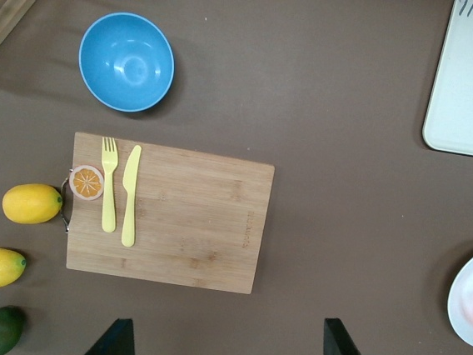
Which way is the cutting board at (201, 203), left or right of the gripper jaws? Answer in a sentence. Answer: Relative to the end effector, the cutting board at (201, 203) falls on the left.
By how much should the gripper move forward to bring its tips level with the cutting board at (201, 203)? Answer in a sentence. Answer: The cutting board at (201, 203) lies ahead of the gripper tips, along the gripper axis, by 38.9 cm.
